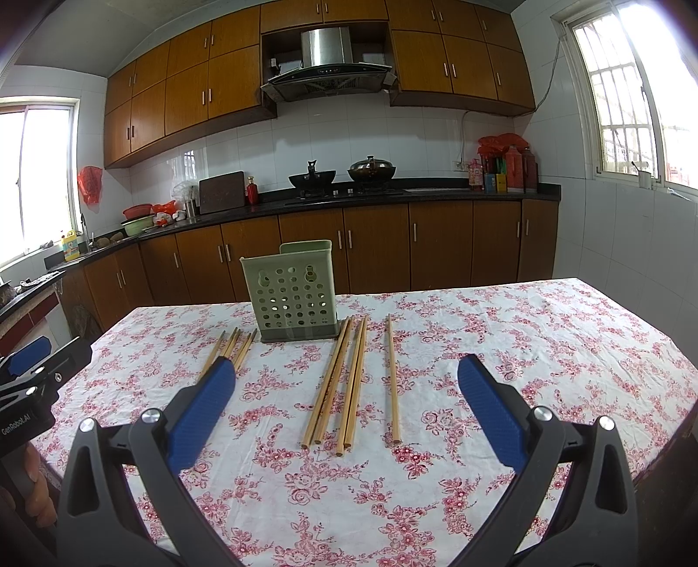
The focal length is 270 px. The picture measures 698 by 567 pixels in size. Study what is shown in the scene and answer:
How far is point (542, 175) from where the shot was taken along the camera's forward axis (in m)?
1.496

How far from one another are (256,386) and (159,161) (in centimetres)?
250.4

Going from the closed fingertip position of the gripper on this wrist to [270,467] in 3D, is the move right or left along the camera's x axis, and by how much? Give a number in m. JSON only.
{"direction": "left", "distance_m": 0.072}

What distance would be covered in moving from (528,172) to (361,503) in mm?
2113

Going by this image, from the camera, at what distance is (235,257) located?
1.527 metres

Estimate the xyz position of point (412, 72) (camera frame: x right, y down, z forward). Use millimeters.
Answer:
(418, -1368, 1288)

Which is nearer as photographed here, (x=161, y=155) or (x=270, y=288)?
(x=270, y=288)

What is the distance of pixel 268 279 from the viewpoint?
0.365m

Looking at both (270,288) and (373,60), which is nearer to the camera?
(270,288)

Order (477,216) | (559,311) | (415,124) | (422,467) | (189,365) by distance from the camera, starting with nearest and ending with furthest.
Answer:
1. (422,467)
2. (189,365)
3. (559,311)
4. (477,216)
5. (415,124)

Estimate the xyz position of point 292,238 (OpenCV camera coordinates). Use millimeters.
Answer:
(-314, -263, 1492)

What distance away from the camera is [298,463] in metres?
0.202

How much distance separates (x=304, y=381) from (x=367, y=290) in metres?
1.313

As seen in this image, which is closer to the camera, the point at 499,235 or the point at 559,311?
the point at 559,311

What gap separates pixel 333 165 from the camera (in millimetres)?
1853

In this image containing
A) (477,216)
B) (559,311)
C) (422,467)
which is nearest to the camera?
(422,467)

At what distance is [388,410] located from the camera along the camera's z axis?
0.851 ft

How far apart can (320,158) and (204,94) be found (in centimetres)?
101.9

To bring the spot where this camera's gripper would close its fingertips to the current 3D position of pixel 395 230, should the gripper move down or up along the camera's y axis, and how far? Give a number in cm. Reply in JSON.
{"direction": "up", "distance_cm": 34.1}

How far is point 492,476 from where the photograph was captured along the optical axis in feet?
0.528

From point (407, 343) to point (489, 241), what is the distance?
4.646ft

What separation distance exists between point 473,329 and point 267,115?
1.936 meters

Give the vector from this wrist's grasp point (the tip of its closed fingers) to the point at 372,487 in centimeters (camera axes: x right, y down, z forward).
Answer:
(1.9, 13.2, 4.6)

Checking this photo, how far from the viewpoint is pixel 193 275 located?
1568 millimetres

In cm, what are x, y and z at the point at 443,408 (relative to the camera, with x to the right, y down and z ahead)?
(10.1, 13.2, 25.1)

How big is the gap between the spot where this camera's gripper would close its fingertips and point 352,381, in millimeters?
189

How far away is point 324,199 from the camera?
4.868 feet
